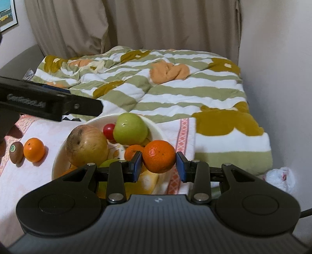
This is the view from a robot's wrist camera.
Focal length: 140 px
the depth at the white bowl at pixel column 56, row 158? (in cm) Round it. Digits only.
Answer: 20
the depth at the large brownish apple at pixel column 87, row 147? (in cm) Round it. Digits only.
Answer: 18
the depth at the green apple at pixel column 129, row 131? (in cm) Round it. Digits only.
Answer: 21
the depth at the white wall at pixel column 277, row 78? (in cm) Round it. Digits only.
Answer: 49
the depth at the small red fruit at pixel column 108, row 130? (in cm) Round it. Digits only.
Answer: 25
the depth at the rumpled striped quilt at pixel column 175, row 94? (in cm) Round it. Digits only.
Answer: 67
